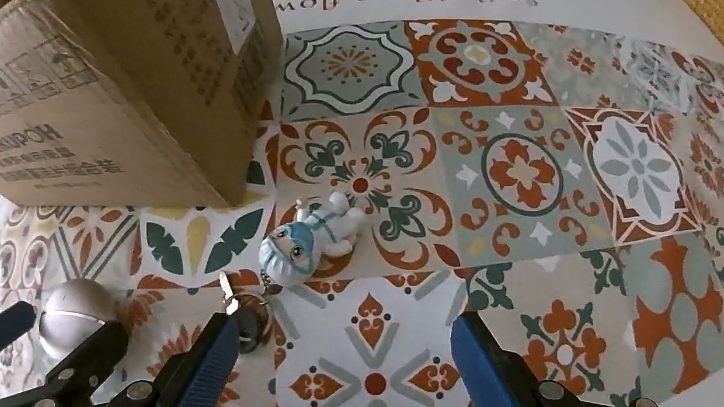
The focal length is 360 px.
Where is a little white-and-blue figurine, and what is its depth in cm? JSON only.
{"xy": [292, 251], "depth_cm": 15.1}
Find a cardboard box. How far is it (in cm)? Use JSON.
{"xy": [113, 75], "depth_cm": 9.5}
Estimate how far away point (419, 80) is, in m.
0.218
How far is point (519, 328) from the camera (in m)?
0.150
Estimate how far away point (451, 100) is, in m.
0.209
